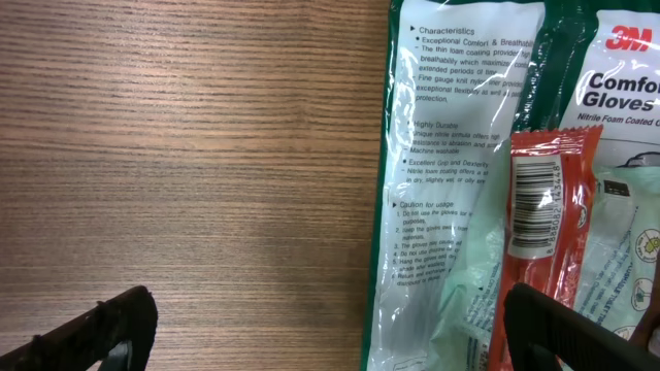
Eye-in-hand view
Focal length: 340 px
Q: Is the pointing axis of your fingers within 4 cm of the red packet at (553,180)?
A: No.
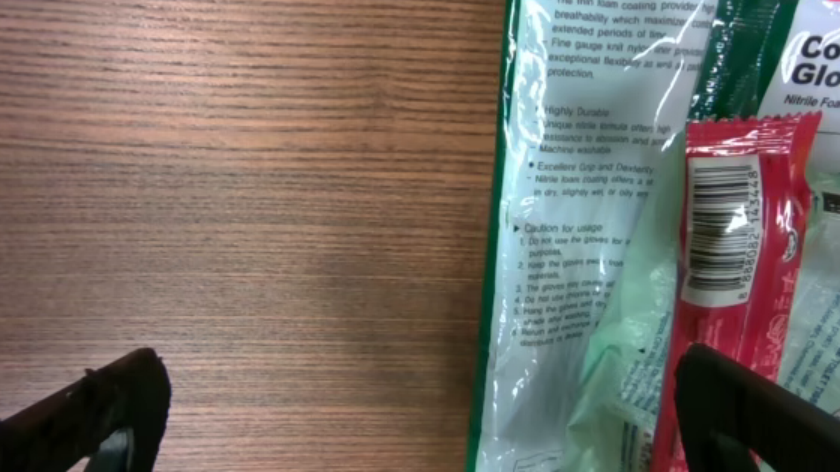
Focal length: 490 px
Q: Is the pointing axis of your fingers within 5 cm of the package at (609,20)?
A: No.
